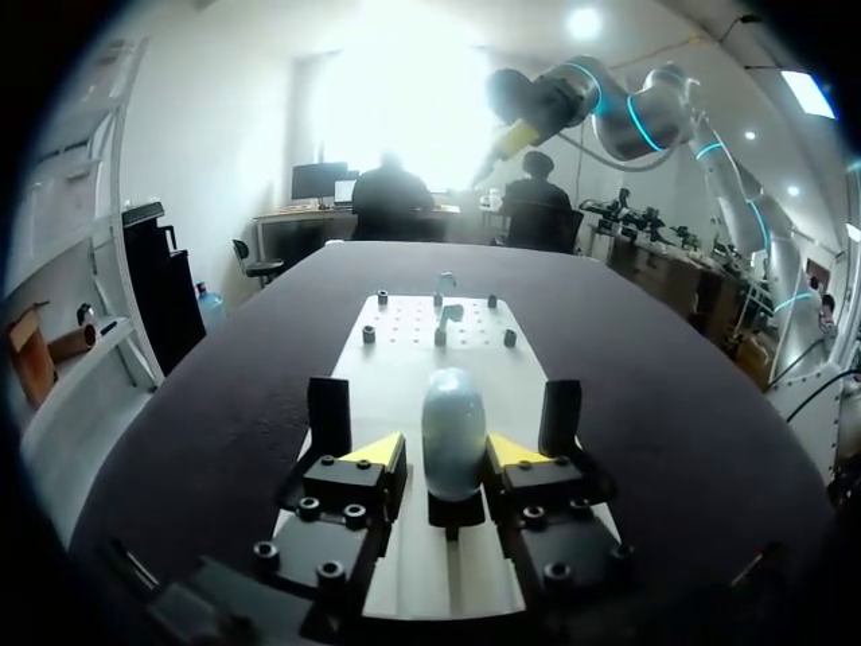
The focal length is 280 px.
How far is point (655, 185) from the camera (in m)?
2.097
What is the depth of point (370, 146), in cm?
224.8
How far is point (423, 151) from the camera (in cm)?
227.5
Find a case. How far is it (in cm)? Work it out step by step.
Location: (451, 405)
Edges: (421, 435), (486, 435)
Span in the image = 486 - 421 = 65 px
Physical span: about 2.3 cm
Distance from the camera = focal length * physical span / span in the image = 280 * 2.3 / 65 = 9.9 cm
